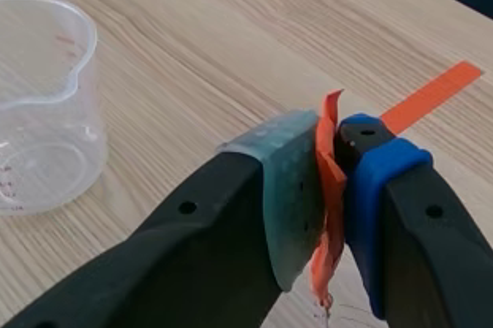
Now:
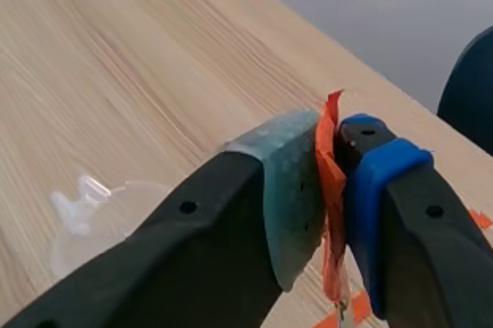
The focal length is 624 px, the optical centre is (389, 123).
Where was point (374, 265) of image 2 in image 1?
on the gripper
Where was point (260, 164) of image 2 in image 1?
on the gripper
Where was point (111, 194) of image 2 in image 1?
out of view
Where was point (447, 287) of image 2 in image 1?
on the gripper
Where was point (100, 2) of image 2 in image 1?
out of view
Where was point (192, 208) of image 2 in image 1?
on the gripper
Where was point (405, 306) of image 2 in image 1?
on the gripper
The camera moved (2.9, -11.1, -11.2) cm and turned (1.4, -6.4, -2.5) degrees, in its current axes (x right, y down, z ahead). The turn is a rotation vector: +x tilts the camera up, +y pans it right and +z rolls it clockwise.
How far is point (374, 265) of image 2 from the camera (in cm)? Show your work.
In image 1: it moves with the camera, so can't triangulate
Estimated depth: about 10.6 cm
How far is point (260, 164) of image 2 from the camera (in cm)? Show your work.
In image 1: it moves with the camera, so can't triangulate
Estimated depth: about 10.1 cm
